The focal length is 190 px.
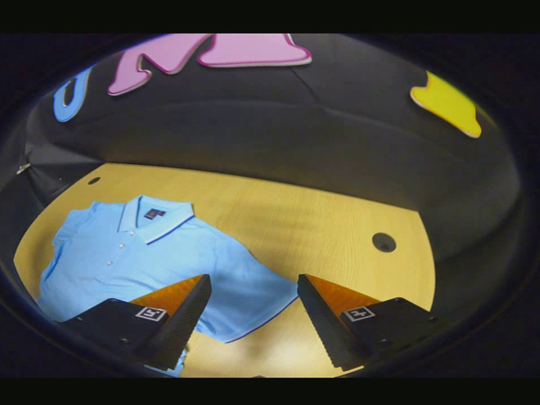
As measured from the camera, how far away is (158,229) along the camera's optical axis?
0.953 ft

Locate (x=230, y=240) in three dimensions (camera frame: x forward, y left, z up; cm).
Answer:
(30.2, 6.8, -7.6)

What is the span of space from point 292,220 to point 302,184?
0.115 m

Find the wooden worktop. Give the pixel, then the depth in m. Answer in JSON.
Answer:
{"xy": [322, 219], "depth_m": 0.371}

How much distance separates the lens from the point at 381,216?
1.280 ft

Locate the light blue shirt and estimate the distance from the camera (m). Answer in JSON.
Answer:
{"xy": [141, 253], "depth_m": 0.250}

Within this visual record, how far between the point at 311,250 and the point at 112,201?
53.1 cm

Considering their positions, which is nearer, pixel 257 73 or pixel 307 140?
pixel 257 73

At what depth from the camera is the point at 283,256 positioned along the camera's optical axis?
0.970 feet

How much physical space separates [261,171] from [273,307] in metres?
0.320

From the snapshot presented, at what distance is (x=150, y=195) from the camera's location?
0.392 meters

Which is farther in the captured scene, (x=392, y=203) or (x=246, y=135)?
(x=392, y=203)

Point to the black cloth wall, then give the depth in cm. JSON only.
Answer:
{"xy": [287, 129], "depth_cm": 29.1}

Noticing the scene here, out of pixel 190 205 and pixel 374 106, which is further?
pixel 190 205

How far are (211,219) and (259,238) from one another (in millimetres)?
110

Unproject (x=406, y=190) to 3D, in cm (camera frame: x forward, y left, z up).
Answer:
(34.0, -33.2, 3.4)

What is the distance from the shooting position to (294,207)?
1.283 ft

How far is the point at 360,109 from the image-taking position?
0.721 feet

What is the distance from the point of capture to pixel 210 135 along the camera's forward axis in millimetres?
331

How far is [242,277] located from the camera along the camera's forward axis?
25.2cm
